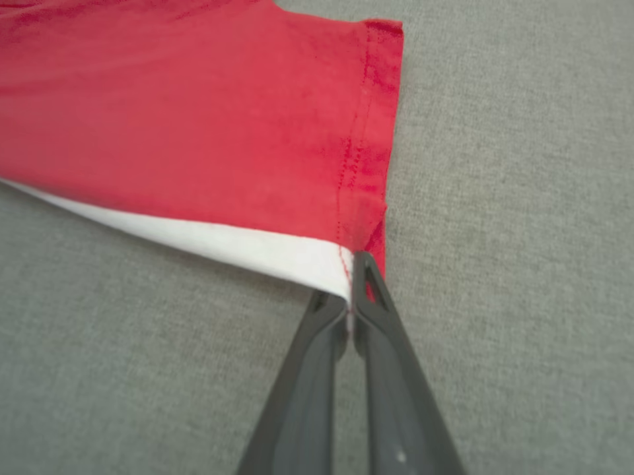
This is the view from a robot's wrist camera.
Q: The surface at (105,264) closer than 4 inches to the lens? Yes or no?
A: no
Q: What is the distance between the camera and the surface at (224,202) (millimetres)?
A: approx. 133 millimetres
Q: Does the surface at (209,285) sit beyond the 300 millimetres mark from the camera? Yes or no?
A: no
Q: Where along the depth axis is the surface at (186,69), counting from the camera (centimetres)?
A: approx. 16.5 centimetres
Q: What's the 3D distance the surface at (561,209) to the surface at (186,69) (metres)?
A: approx. 0.182 metres
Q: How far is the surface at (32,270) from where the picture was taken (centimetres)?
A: approx. 13.7 centimetres
